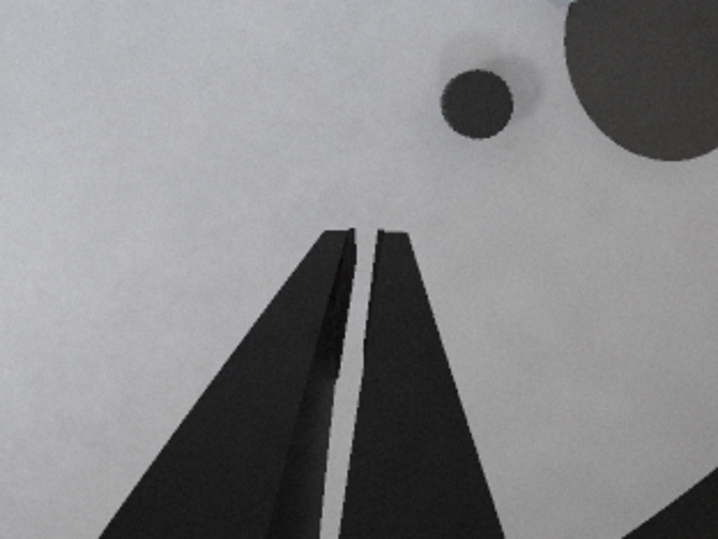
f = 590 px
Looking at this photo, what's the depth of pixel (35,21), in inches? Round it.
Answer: 8 inches
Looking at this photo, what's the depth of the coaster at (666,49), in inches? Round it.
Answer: 8 inches
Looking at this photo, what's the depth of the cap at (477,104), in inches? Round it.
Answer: 8 inches
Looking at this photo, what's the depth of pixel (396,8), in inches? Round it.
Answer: 8 inches
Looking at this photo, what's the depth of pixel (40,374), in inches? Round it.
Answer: 10 inches
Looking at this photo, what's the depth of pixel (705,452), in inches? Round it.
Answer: 10 inches
